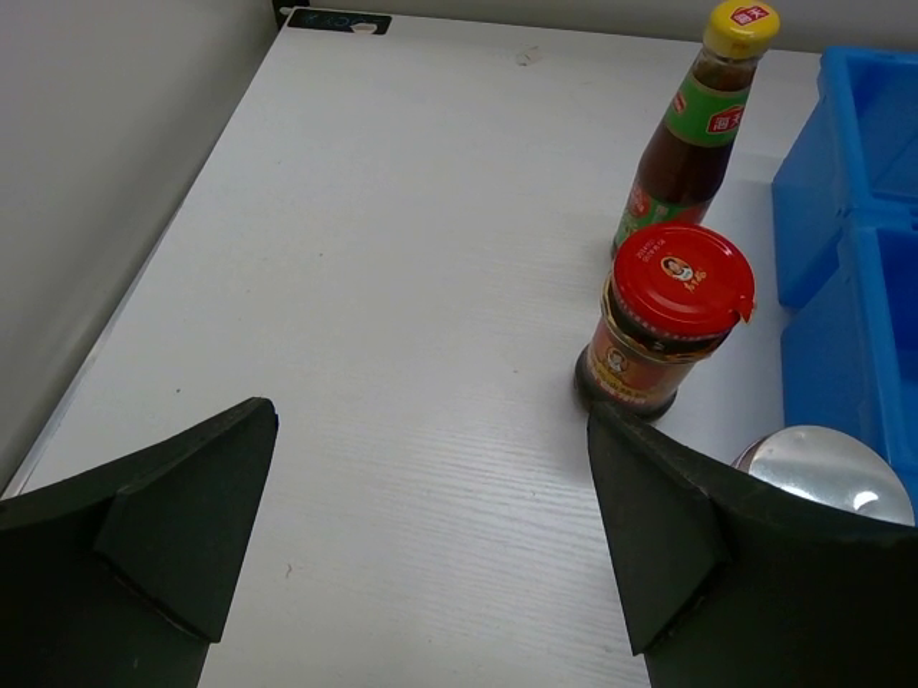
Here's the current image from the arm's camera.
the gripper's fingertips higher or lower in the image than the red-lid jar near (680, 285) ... Lower
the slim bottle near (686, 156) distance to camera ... 0.33 metres
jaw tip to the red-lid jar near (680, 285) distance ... 0.17 metres
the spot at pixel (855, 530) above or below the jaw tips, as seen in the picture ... Below
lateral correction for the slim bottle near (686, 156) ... Right by 0.14 metres
